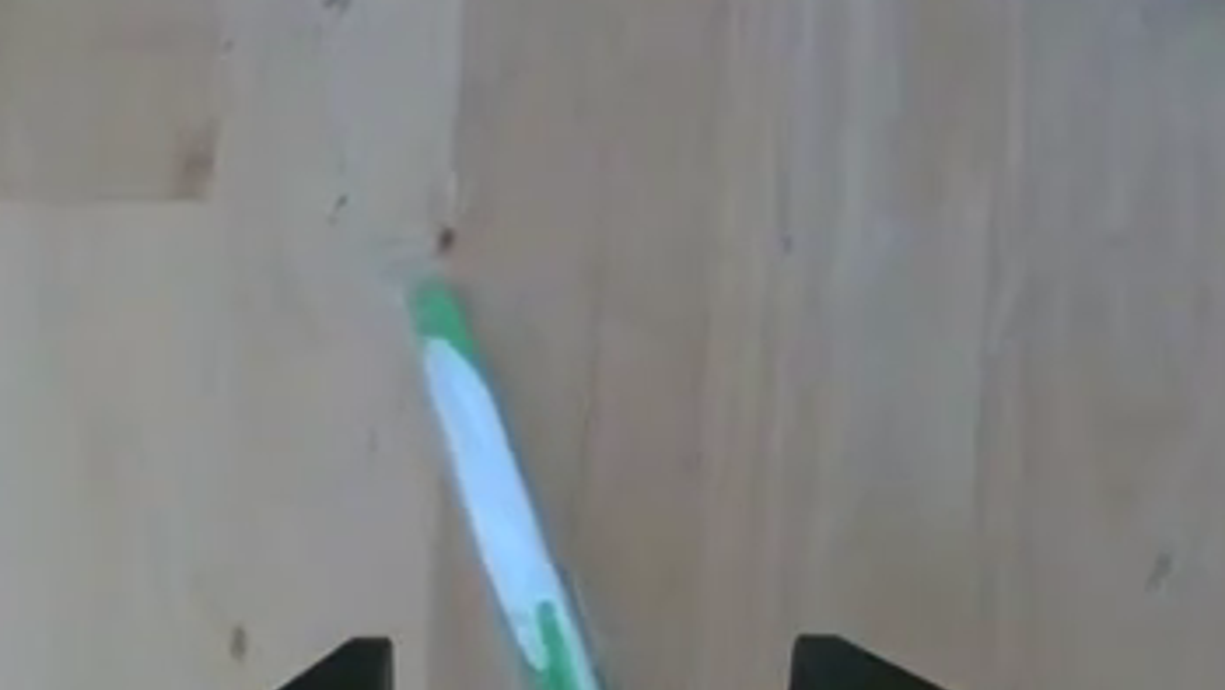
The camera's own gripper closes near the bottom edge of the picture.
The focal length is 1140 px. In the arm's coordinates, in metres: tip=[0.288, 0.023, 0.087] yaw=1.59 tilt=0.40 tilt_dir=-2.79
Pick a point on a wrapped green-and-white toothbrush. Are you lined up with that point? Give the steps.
Wrapped green-and-white toothbrush: at (544, 625)
Spot straight below the gripper: (611, 600)
Offset right in the image ≈ -0.012 m
Offset up in the image ≈ -0.004 m
Image right, in the arm's axes = (cos(yaw), sin(yaw)) = (cos(1.59), sin(1.59)) = (-0.019, 1.000)
Image up, in the arm's axes = (-sin(yaw), cos(yaw)) = (-1.000, -0.019)
Move = offset right · image right + offset up · image up = -0.012 · (-0.019, 1.000) + (-0.004) · (-1.000, -0.019) = (0.004, -0.012) m
Goal = tip + move = (0.288, 0.023) + (0.004, -0.012) = (0.292, 0.011) m
Distance to move = √(0.004² + (-0.012)²) = 0.013 m
Lined up (within 0.02 m)? 0.013 < 0.02, so yes
